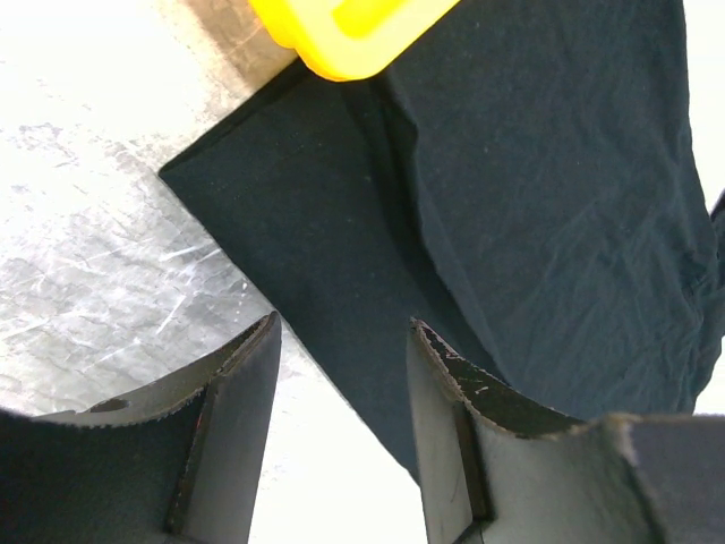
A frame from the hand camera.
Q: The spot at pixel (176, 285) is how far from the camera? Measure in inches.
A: 7.7 in
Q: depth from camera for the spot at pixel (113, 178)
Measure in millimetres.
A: 170 mm
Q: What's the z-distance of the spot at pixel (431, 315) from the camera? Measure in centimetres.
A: 27.9 cm
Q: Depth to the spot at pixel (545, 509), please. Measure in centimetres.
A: 4.7 cm
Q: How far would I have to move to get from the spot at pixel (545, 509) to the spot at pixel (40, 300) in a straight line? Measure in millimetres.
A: 190 mm
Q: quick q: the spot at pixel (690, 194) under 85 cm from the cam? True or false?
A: true
